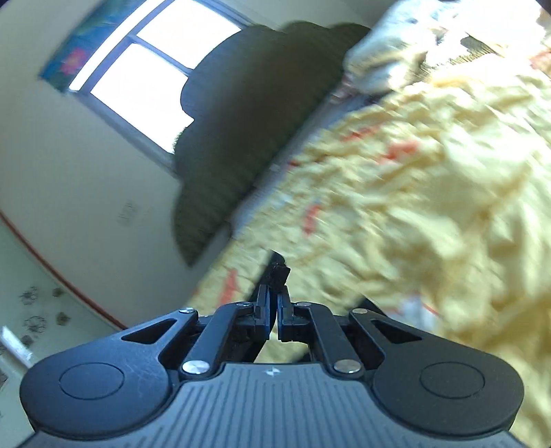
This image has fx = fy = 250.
What distance separates the point at (117, 154) from the camera?
Around 1.39 m
For the point at (330, 220) and the point at (350, 27), which is farther from the camera?
The point at (350, 27)
Looking from the camera, how much further away is the point at (117, 146) than the point at (469, 319)?
Around 1.26 m
As seen in the photo, which lies farther from the camera: the point at (479, 145) or the point at (153, 80)?
The point at (153, 80)
Please give distance of the point at (330, 220) from the point at (153, 80).
Around 1.67 m
I need the actual distance from the point at (117, 146) to the point at (117, 154), not the on-screen one.
Around 0.05 m
